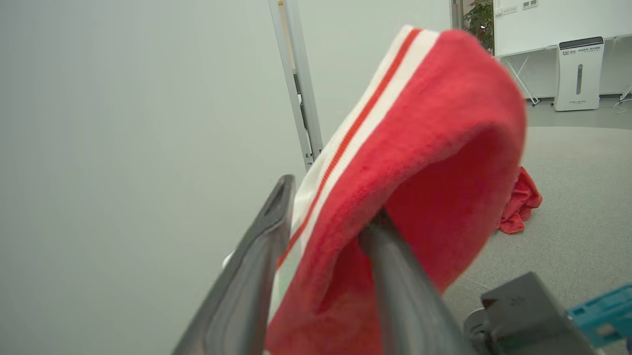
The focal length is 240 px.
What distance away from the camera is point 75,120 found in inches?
16.39

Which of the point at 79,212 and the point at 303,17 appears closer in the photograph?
the point at 79,212

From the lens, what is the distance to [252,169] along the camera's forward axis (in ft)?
2.114

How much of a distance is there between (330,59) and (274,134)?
0.303m

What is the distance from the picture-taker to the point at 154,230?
52.0 cm

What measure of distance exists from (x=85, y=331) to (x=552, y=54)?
4.376 m

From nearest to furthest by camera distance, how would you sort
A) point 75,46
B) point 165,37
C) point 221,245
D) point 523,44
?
point 75,46
point 165,37
point 221,245
point 523,44

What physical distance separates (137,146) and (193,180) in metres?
0.131

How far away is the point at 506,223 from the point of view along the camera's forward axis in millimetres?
451

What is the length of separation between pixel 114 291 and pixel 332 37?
86.0cm

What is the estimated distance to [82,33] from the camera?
1.321 ft

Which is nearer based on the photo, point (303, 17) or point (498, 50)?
point (303, 17)

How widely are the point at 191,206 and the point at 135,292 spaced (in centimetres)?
21.3

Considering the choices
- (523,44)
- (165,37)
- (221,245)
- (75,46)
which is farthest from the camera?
(523,44)

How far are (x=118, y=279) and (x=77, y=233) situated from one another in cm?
12.5

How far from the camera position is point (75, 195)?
0.429 m

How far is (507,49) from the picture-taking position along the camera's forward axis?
9.930 feet

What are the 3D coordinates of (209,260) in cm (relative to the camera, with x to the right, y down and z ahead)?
(-26.8, 22.4, 60.2)

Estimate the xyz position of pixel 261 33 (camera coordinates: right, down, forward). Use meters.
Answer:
(-0.139, -0.352, 0.610)

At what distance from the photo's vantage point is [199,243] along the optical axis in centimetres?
58.3

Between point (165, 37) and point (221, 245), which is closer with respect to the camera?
point (165, 37)

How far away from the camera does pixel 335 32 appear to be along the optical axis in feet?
2.461

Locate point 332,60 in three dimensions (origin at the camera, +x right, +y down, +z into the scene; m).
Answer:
(0.050, -0.349, 0.758)
